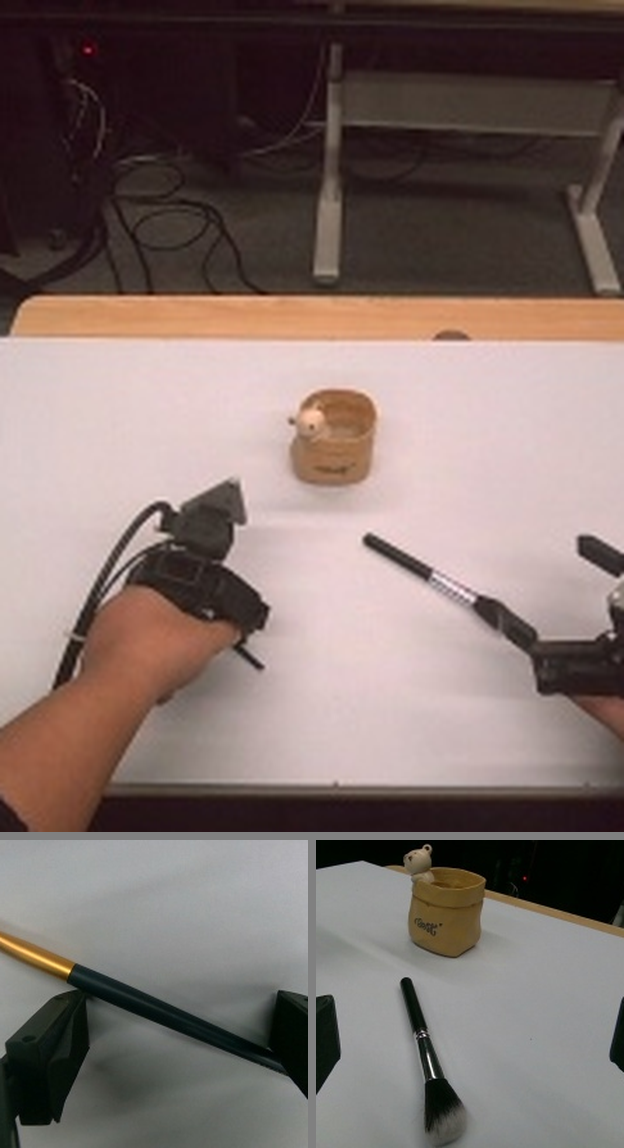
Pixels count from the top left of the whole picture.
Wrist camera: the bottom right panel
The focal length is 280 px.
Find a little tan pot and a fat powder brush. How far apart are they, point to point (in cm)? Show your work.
Little tan pot: at (447, 911), depth: about 27.9 cm
Fat powder brush: at (425, 1052), depth: about 18.9 cm
Difference across the image: about 12.3 cm
Depth difference = 27.9 - 18.9 = 9.0 cm
Distance = sqrt(difference across the image^2 + depth difference^2) = sqrt(12.3^2 + 9.0^2) = 15.2 cm
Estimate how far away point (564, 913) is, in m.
0.49
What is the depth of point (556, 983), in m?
0.28
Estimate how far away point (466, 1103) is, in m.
0.17
